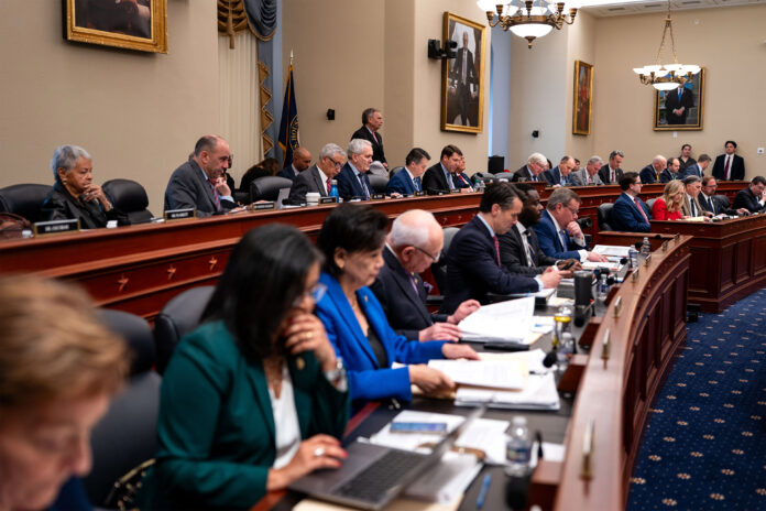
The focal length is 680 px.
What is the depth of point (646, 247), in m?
4.37
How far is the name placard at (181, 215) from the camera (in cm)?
400.0
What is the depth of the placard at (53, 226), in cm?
327.0
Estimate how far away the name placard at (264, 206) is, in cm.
415.0
